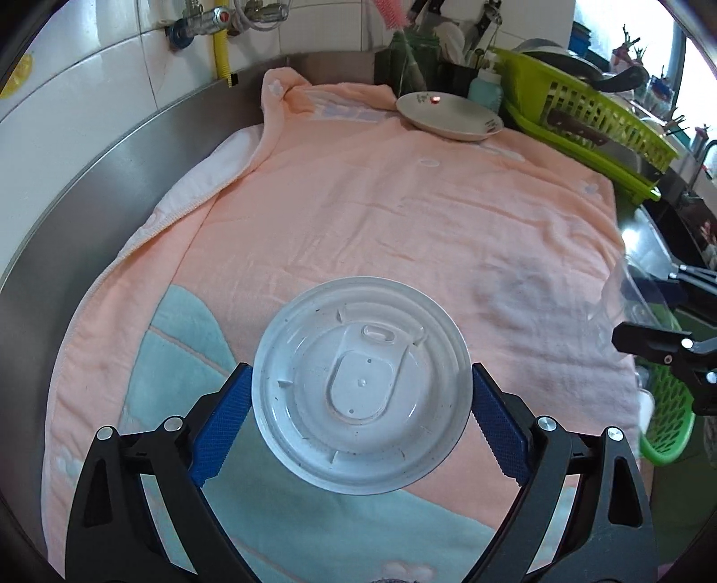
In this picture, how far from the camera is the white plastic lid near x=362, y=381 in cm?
11.7 centimetres
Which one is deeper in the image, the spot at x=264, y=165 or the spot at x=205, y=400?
the spot at x=264, y=165
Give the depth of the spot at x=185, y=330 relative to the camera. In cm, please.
17.8 centimetres
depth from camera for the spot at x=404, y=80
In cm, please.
43.4 centimetres
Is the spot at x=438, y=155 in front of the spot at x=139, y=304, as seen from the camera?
no
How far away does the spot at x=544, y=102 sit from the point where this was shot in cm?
29.1 centimetres
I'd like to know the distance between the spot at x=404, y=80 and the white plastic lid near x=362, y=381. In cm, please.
56.5 centimetres
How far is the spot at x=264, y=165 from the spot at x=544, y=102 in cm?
43.7 centimetres
